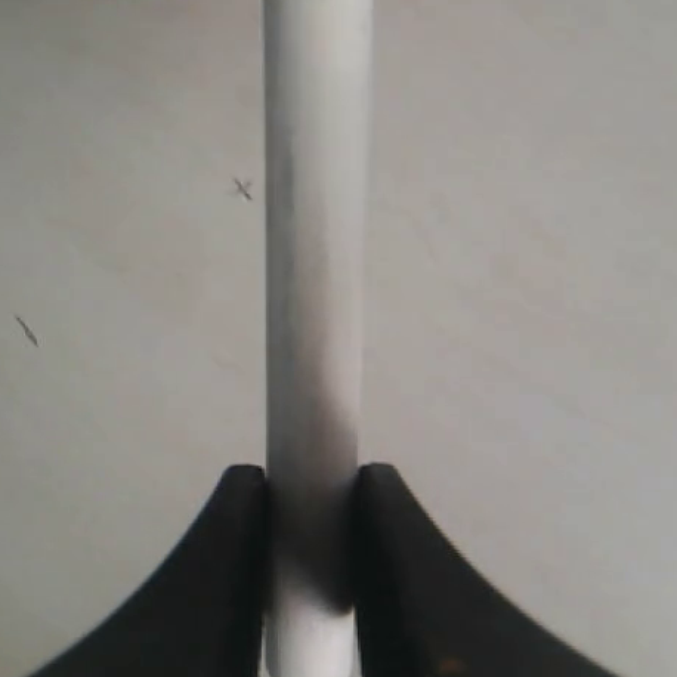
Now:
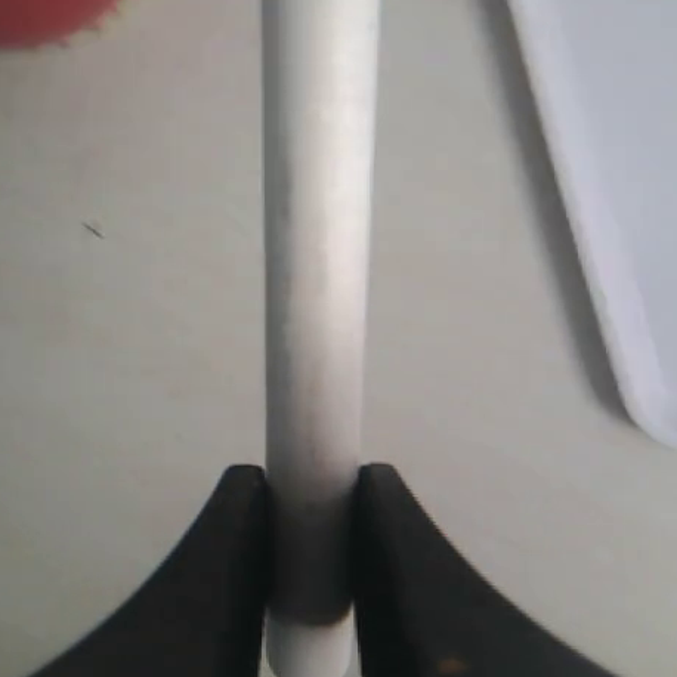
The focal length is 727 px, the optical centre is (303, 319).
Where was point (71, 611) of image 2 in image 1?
[104, 608]
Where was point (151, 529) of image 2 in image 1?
hidden
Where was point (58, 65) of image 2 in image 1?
out of view
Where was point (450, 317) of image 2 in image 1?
[653, 426]
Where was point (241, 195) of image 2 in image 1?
[436, 204]
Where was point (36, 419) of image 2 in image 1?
[117, 391]
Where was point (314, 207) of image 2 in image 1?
moved
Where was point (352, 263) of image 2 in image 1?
moved
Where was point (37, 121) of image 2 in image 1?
[209, 41]
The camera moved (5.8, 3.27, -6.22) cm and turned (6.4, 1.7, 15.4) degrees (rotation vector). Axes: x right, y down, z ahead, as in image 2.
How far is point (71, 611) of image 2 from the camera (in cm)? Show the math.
Same point in image 1: (104, 608)
Lens distortion: small
Without the rotation = (104, 608) rotated by (-6.4, -1.7, -15.4) degrees = (170, 758)
Disparity in y = 758 - 611 = 147 px
Pixels from centre = 758 - 319 = 439 px
Depth = (focal length * move down - pixels from centre * move ahead) / disparity = (727 * 3.27 - 439 * (-6.22)) / 147 = (2377.29 - (-2730.58)) / 147 = 5107.87 / 147 = 34.7 cm
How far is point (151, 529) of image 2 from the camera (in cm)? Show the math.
Same point in image 1: hidden, so can't triangulate
Depth ~ 33.9 cm
